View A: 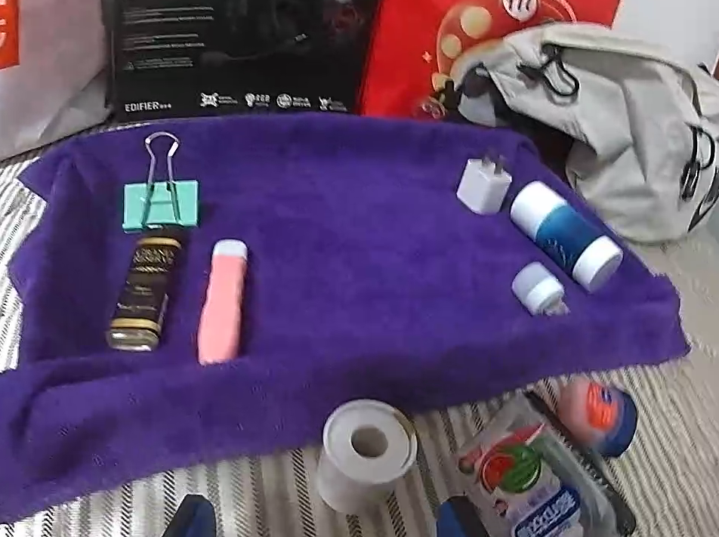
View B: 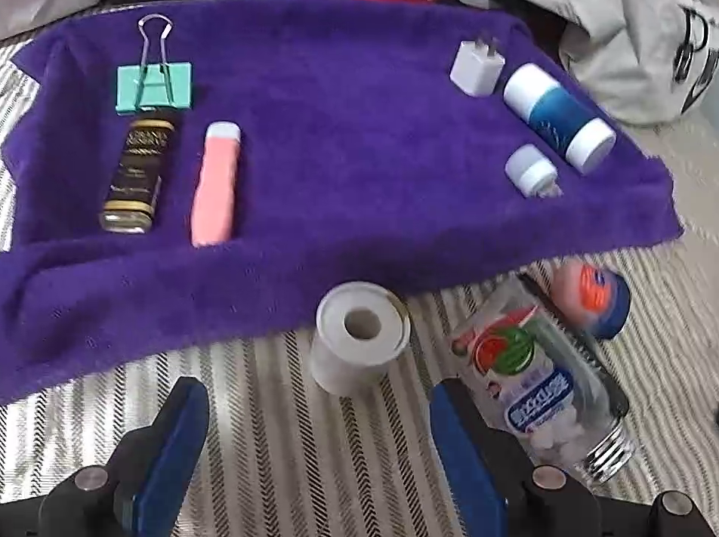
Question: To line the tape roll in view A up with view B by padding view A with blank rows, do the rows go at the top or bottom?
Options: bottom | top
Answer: bottom

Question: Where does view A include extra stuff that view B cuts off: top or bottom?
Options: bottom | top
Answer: top

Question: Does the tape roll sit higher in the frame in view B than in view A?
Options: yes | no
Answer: yes

